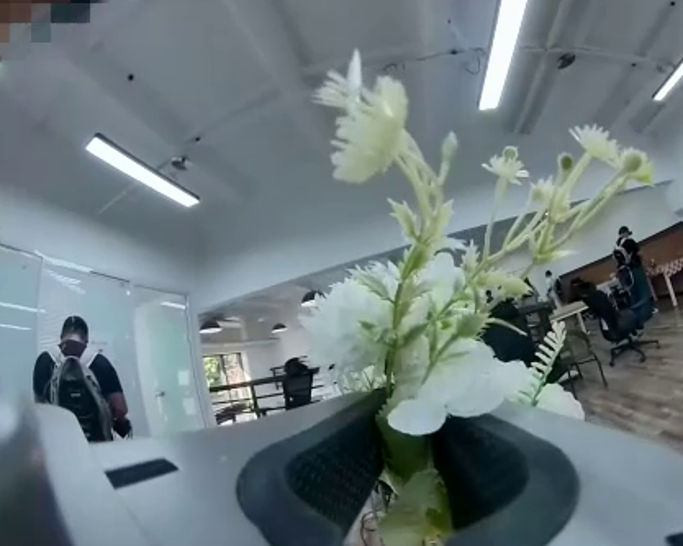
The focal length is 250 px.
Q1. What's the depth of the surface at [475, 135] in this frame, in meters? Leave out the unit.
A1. 3.17

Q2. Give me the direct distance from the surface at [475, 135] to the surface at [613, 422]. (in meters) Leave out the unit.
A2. 4.05

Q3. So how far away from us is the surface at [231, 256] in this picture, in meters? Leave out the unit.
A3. 3.88

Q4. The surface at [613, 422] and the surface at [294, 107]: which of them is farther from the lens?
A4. surface at [294, 107]

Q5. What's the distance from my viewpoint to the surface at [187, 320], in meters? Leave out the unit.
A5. 3.66

